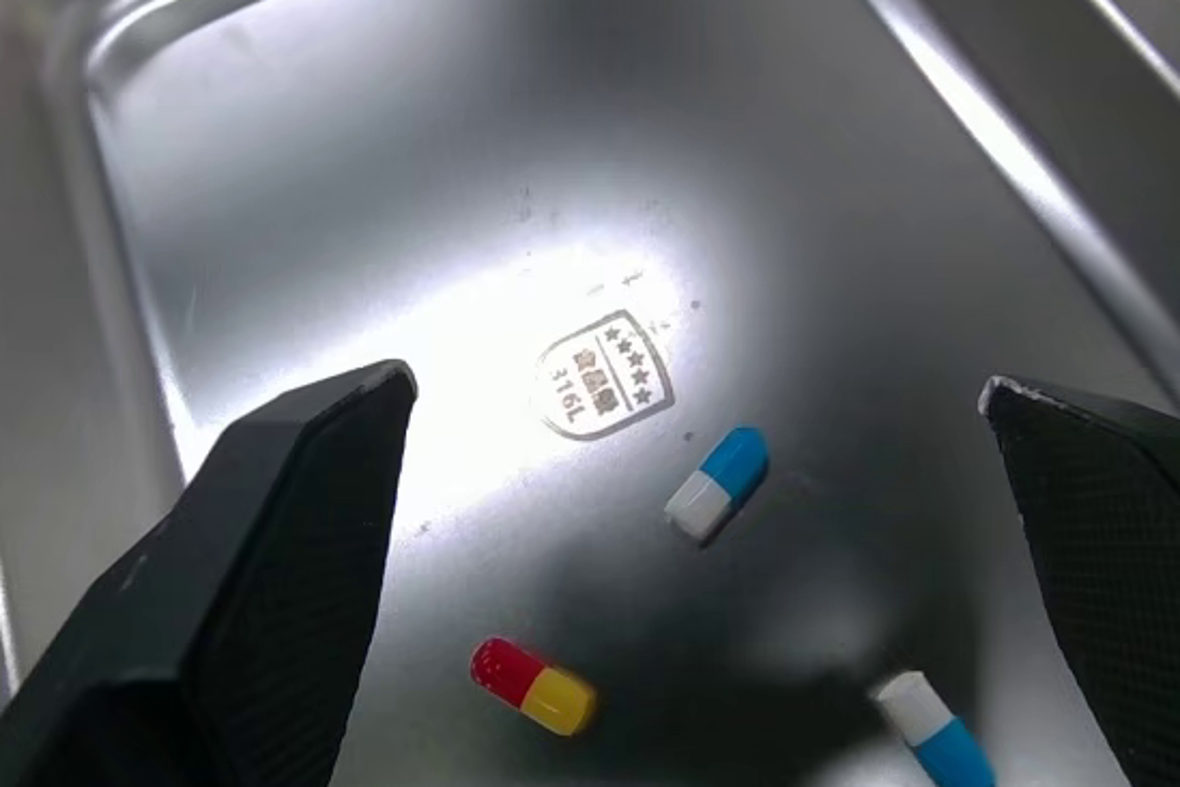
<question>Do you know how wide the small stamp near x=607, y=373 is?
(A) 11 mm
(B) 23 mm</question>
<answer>(B) 23 mm</answer>
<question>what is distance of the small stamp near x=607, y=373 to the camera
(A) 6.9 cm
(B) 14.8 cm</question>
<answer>(B) 14.8 cm</answer>
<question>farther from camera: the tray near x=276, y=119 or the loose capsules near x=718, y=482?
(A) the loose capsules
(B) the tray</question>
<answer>(B) the tray</answer>
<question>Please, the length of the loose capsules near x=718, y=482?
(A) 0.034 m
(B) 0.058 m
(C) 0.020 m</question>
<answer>(C) 0.020 m</answer>
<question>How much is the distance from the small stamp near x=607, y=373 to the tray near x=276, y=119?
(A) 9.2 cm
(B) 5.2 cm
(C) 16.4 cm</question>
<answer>(A) 9.2 cm</answer>
